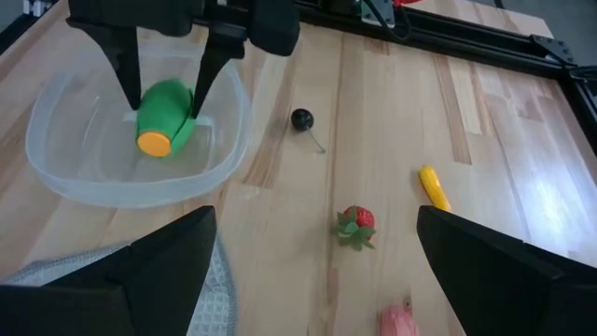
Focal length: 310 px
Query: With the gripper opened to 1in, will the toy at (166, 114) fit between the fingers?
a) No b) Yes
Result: a
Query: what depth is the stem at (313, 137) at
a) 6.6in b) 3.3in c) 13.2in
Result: c
